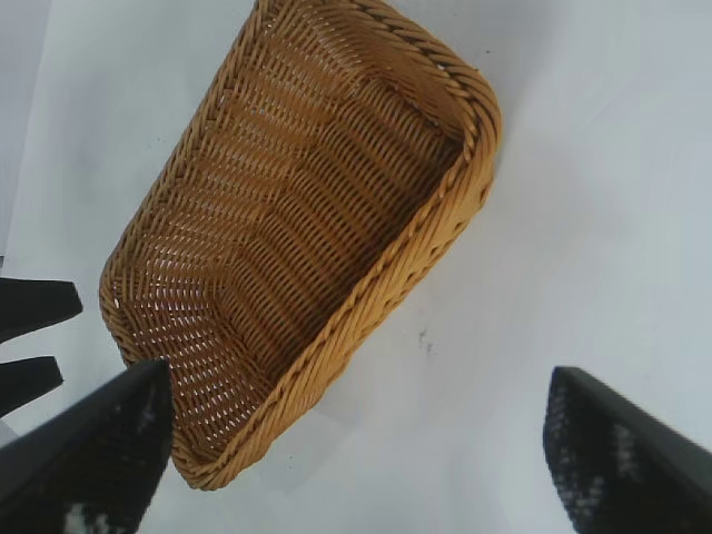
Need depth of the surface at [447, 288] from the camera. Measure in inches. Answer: 13.5 in.
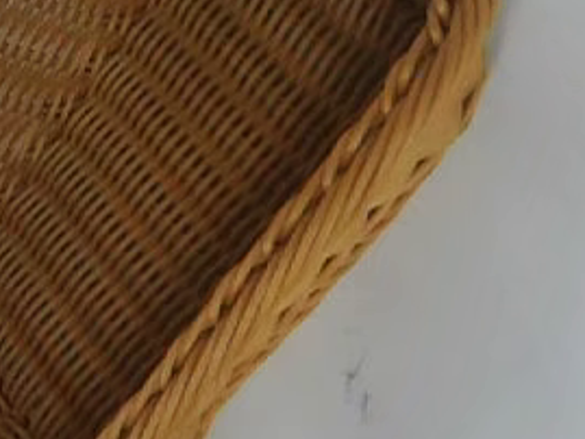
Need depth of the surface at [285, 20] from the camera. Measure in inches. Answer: 14.7 in.
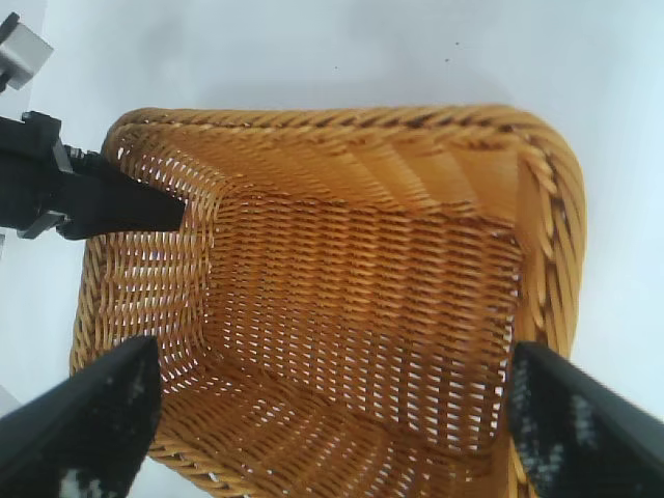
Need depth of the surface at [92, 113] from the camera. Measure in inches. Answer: 22.8 in.
